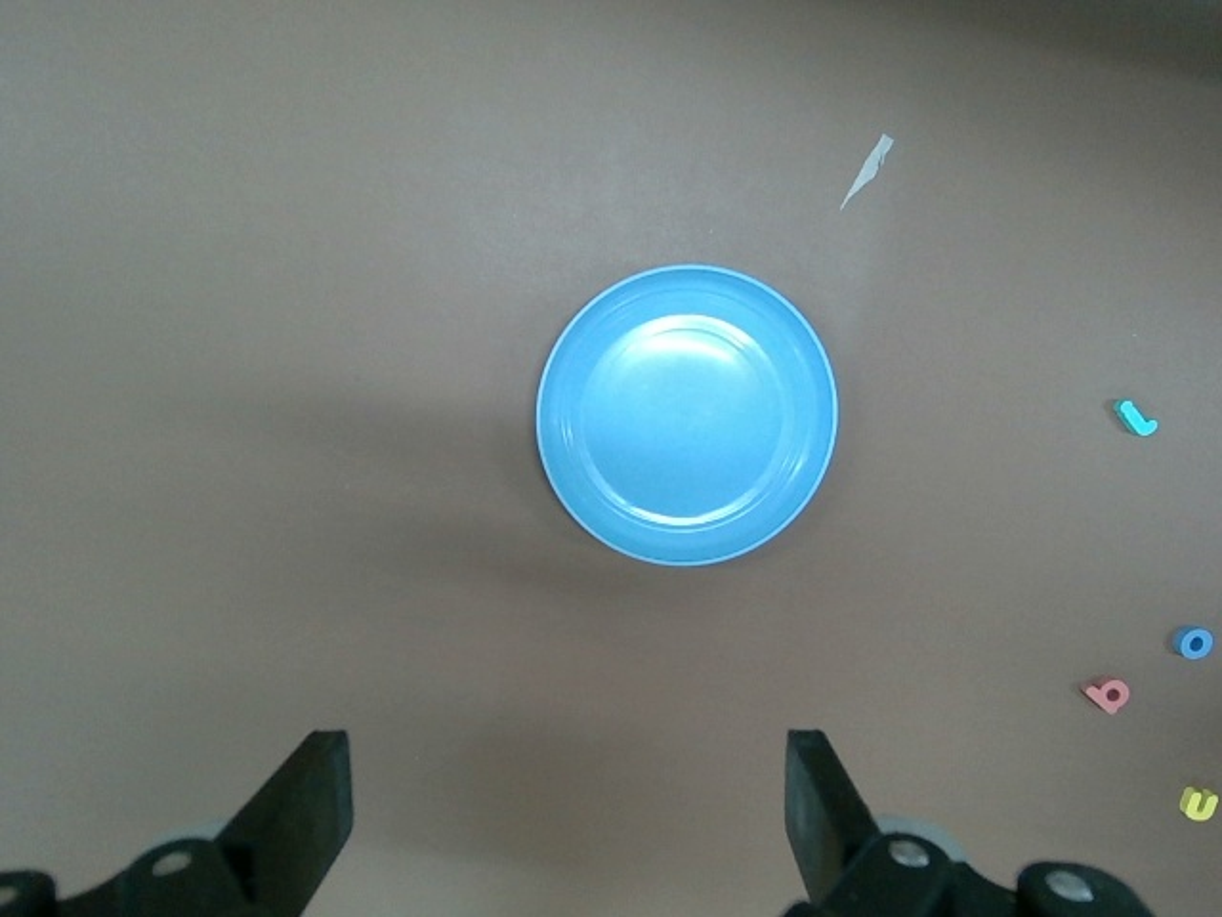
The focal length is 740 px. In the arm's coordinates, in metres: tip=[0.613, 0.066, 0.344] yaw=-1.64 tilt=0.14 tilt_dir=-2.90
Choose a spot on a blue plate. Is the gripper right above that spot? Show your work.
Blue plate: at (573, 411)
Where the gripper would land: (579, 449)
Offset right in the picture ~ -0.003 m
Offset up in the picture ~ 0.025 m
Picture right, in the arm's axes = (cos(yaw), sin(yaw)) = (cos(-1.64), sin(-1.64)) = (-0.069, -0.998)
Picture up, in the arm's axes = (-sin(yaw), cos(yaw)) = (0.998, -0.069)
Move = offset right * picture right + offset up * picture up = -0.003 * (-0.069, -0.998) + 0.025 * (0.998, -0.069) = (0.025, 0.001) m
Target = tip + move = (0.613, 0.066) + (0.025, 0.001) = (0.638, 0.067) m
Distance to move = sqrt(0.025**2 + 0.001**2) = 0.025 m
Lined up (within 0.02 m)? 0.025 >= 0.02, so no
